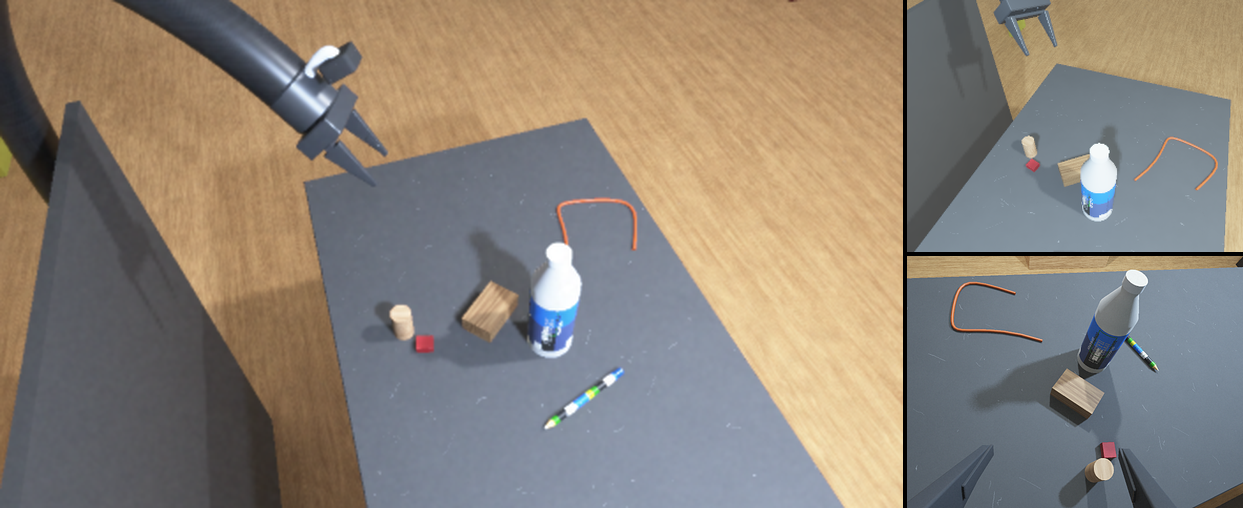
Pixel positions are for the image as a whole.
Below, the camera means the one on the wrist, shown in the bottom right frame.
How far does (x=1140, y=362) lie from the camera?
1.588 ft

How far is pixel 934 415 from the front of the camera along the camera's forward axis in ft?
1.14

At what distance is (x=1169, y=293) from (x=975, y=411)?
56.0cm

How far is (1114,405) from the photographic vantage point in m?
0.42

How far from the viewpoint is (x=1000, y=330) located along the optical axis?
1.449 feet

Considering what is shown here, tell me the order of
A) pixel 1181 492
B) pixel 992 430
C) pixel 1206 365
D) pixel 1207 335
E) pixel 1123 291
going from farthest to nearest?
pixel 1207 335
pixel 1206 365
pixel 1181 492
pixel 992 430
pixel 1123 291

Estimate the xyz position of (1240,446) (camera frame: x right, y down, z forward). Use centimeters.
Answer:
(32.3, 12.6, 44.6)

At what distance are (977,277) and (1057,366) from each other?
26.7 centimetres

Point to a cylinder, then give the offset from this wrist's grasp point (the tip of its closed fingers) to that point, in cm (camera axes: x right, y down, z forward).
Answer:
(1099, 470), offset (4.5, 8.3, 18.7)

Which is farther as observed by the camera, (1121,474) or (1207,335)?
(1207,335)

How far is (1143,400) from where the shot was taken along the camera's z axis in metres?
0.44

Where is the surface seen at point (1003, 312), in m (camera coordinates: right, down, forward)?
(-0.145, -0.139, 0.462)

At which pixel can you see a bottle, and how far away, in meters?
(1112,323), 0.326 meters

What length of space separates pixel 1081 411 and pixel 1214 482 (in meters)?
0.27

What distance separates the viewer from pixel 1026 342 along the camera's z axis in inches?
17.43

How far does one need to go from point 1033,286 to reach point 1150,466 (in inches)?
17.28

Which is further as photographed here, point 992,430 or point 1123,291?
point 992,430

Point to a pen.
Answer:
(1141,352)

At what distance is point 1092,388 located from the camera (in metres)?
0.40

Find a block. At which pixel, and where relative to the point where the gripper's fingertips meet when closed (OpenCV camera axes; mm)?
[1076, 393], offset (14, -19, 256)

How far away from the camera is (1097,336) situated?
1.180ft
